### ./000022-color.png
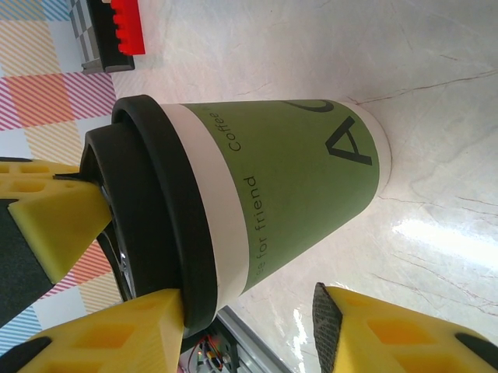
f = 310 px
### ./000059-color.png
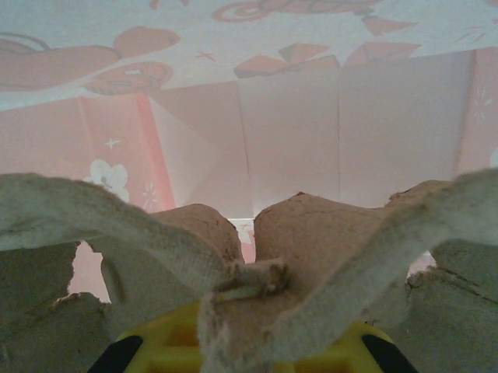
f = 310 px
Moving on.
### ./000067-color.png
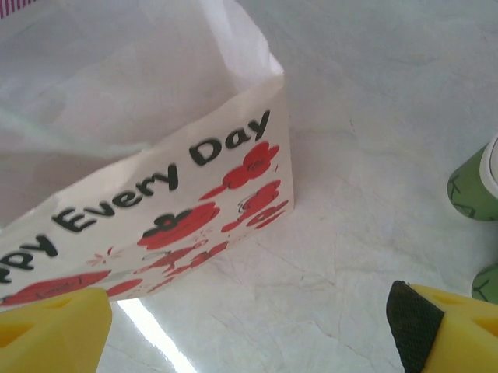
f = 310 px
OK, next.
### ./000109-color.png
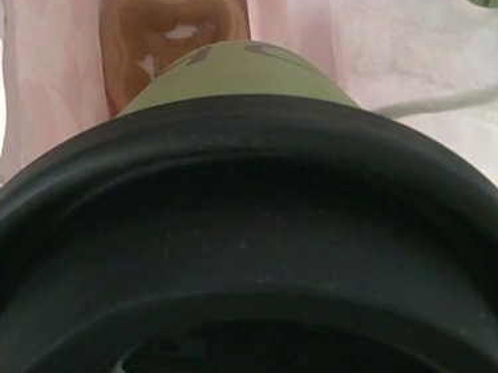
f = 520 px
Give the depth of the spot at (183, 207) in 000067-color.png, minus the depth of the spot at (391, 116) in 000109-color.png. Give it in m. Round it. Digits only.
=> -0.24
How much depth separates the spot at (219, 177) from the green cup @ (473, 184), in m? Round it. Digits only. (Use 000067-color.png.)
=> 0.11
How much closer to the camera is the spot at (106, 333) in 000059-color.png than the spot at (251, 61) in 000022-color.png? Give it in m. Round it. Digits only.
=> 0.11
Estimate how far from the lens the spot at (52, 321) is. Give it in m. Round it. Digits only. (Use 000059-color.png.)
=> 0.10
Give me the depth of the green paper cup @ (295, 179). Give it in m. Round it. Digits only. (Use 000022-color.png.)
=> 0.11
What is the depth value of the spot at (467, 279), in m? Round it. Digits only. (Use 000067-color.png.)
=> 0.33
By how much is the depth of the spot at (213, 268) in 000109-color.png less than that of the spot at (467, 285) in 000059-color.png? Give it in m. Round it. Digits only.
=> 0.04
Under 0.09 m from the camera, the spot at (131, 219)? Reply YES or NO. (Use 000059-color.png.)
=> YES.
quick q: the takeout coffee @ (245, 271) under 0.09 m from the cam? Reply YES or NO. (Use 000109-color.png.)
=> YES.
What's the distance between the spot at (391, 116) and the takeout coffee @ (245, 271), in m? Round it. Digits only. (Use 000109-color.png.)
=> 0.40
